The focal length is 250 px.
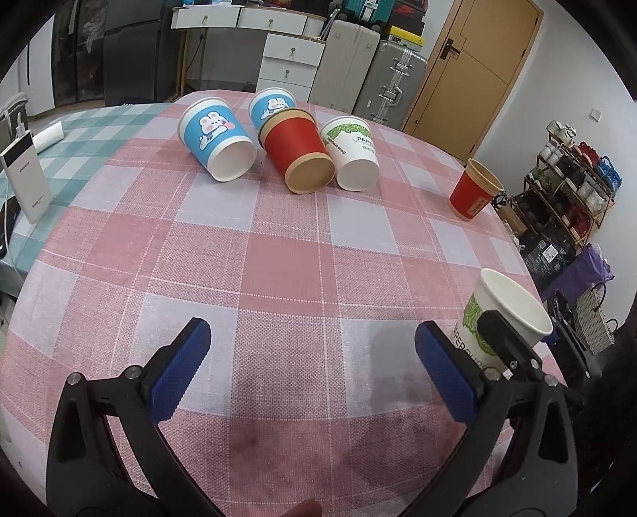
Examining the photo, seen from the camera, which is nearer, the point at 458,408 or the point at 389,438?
the point at 458,408

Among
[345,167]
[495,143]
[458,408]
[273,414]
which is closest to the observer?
[458,408]

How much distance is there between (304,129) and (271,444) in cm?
28.5

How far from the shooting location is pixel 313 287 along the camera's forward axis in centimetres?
19.8

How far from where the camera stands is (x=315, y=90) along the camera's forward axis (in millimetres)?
1357

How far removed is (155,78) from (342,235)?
182.7 cm

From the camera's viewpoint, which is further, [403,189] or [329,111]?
[329,111]

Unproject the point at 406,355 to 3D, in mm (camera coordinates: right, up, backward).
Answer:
(78, -87, -179)

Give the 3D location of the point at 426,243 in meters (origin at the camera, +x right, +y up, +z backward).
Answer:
(0.141, 0.008, -0.278)

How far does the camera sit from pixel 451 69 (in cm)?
152.4

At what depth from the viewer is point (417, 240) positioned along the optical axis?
0.277 metres

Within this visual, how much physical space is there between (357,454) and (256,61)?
2229 millimetres

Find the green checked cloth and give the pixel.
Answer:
(80, 131)

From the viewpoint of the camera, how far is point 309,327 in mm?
175

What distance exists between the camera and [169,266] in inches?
6.77

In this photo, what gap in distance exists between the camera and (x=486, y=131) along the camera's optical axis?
6.551 feet

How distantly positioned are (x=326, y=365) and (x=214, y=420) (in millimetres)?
87

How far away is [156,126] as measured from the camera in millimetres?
295
